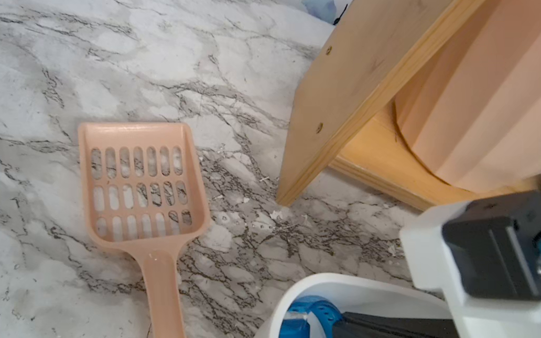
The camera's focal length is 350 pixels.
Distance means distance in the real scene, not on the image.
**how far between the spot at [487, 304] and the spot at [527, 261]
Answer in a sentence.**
The spot at [487, 304] and the spot at [527, 261] are 2 centimeters apart.

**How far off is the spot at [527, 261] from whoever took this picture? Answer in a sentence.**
The estimated depth of the spot at [527, 261] from the camera is 14 centimeters.

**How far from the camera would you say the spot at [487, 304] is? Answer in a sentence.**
In camera coordinates, the spot at [487, 304] has a depth of 15 centimeters.

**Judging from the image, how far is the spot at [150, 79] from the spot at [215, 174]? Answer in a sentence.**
The vector from the spot at [150, 79] to the spot at [215, 174] has a length of 11 centimeters.

